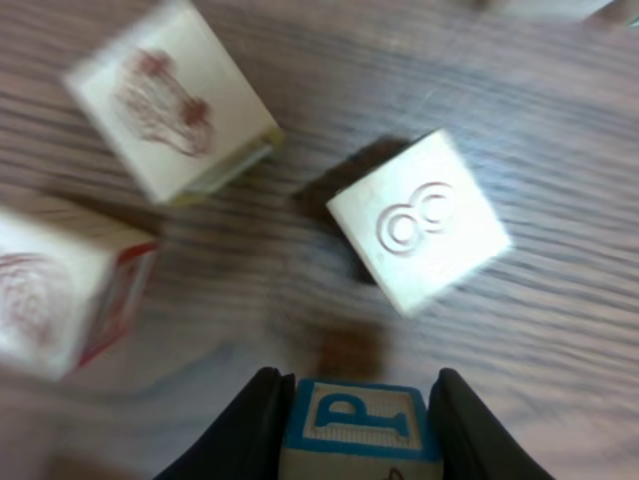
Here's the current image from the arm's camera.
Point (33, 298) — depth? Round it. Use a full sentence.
From the lens, point (33, 298) is about 9 cm away.
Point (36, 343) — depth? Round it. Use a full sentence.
From the lens, point (36, 343) is about 10 cm away.
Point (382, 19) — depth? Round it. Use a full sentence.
From the lens, point (382, 19) is about 12 cm away.
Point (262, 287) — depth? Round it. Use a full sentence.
From the lens, point (262, 287) is about 13 cm away.
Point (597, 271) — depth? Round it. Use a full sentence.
From the lens, point (597, 271) is about 12 cm away.
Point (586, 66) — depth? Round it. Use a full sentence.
From the lens, point (586, 66) is about 12 cm away.
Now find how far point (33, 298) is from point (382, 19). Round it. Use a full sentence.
Measured point to point, point (382, 19) and point (33, 298) are 11 cm apart.
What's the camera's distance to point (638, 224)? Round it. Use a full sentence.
Along the camera's viewing axis, point (638, 224) is 12 cm out.
